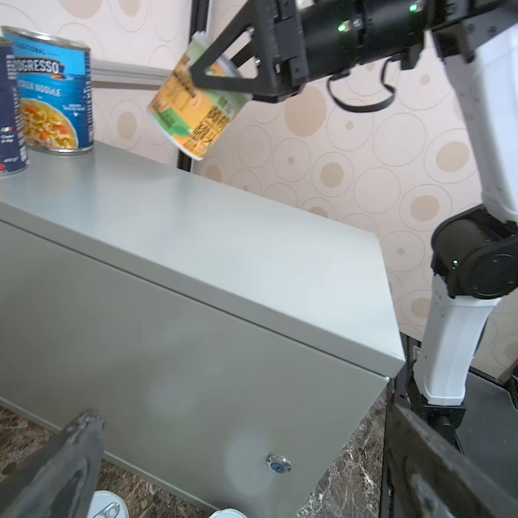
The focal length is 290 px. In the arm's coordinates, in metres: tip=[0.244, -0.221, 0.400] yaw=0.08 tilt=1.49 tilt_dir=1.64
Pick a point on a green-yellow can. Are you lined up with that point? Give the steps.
Green-yellow can: at (199, 117)
Going straight down, the gripper lands at: (224, 492)
Error right in the picture ≈ -0.053 m
Error up in the picture ≈ 0.254 m
Picture right, in the arm's axes = (cos(yaw), sin(yaw)) = (cos(0.08), sin(0.08)) = (0.997, 0.080)
Picture up, in the arm's axes = (-sin(yaw), cos(yaw)) = (-0.080, 0.997)
Move = error right · picture right + error up · picture up = -0.053 · (0.997, 0.080) + 0.254 · (-0.080, 0.997) = (-0.073, 0.249) m
Target = tip + move = (0.244, -0.221) + (-0.073, 0.249) = (0.171, 0.028) m
Distance to move = √((-0.073)² + 0.249²) = 0.259 m
Lined up (within 0.02 m)? 0.259 ≥ 0.02, so no
